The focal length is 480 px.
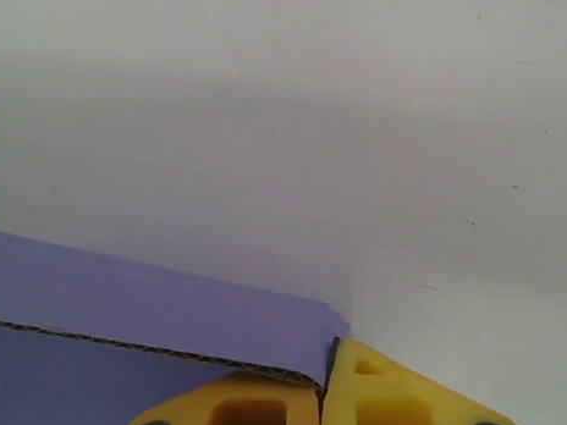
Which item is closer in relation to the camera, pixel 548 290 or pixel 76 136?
pixel 548 290

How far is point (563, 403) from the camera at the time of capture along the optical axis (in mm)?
196

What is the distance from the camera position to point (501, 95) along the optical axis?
0.695ft

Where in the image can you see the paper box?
(114, 294)

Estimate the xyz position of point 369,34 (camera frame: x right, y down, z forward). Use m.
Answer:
(0.041, -0.085, 0.223)

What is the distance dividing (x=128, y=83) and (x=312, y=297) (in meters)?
0.14

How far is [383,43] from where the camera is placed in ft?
0.73

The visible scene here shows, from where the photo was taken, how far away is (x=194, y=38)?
0.23 m

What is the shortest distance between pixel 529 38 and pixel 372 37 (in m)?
0.07

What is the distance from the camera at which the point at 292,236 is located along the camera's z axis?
21.8 cm

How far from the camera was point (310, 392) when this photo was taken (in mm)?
74

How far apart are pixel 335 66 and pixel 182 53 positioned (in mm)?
75

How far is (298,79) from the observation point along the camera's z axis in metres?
0.23

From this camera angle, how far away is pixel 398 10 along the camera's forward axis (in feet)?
0.73

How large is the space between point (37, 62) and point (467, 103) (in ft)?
0.69

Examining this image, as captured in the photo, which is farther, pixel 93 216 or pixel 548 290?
pixel 93 216

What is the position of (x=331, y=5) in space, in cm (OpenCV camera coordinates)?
(2.3, -10.1, 22.7)
